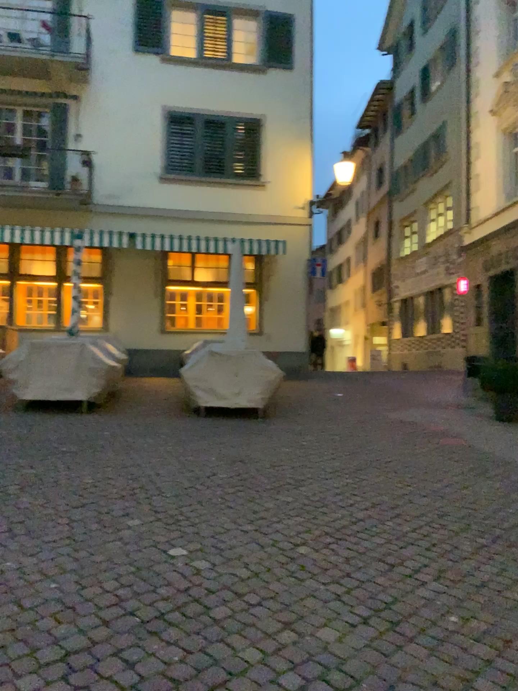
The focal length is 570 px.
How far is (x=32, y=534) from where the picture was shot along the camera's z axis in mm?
3432

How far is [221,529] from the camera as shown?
3.68m

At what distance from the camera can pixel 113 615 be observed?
2600 millimetres

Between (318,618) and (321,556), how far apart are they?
0.70 m

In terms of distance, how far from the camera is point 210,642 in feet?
7.94

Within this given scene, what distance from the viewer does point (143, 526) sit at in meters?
3.64

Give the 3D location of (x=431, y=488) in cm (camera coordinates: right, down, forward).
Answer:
(143, 124, 472)

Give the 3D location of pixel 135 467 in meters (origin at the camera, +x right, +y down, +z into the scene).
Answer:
(-1.04, 1.09, 4.87)

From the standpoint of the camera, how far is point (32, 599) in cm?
269

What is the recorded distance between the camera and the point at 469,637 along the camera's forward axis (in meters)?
2.56

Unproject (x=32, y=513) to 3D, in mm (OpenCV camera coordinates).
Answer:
(-1481, 1148, 3766)

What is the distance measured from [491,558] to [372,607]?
1.02 metres

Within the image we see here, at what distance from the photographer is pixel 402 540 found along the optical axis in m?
3.63

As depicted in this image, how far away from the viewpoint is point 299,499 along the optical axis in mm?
4348
